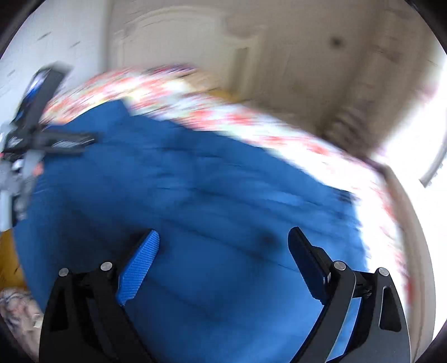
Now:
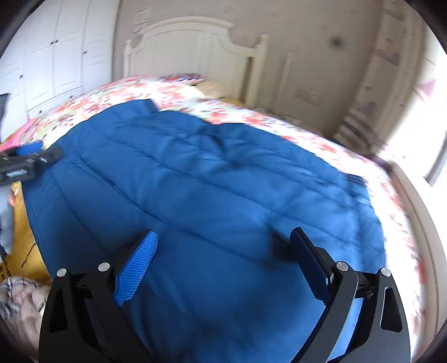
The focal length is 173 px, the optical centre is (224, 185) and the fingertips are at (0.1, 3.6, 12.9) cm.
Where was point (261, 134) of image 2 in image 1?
[243, 148]
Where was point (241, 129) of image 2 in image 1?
[221, 141]
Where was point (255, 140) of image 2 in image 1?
[235, 154]
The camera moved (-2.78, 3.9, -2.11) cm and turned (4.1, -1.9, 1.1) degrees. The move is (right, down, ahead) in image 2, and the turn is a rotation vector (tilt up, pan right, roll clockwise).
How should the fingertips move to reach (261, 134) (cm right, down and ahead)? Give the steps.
Same point in image 1: (243, 148)
Lens distortion: too large to triangulate
Depth by eye ≈ 23.4 cm
Right of the camera ≈ 5.3 cm
Down from the camera ≈ -7.2 cm
From the fingertips = (right, down, depth) − fingertips = (5.3, -7.2, 23.4) − (0.1, 3.6, 12.9) = (5.2, -10.8, 10.5) cm
Between the fingers? no
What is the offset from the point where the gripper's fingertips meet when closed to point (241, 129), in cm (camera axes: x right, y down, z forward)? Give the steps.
Same point in image 1: (221, 141)
Lens distortion: small
Without the rotation = (221, 141) rotated by (-4.1, 1.9, -1.1) degrees = (226, 154)
Shift in y = 154 − 129 = 25 px
Pixels from centre = 154 − 185 = -31 px
Depth = (focal length × move down − pixels from centre × move ahead) / shift = (173 × 3.9 − (-31) × (-2.11)) / 25 = (674.7 − 65.41) / 25 = 609.29 / 25 = 24.4 cm
Right of the camera ≈ 2.5 cm
Down from the camera ≈ -8.1 cm
From the fingertips = (right, down, depth) − fingertips = (2.5, -8.1, 24.4) − (0.1, 3.6, 12.9) = (2.4, -11.7, 11.5) cm
Between the fingers? no
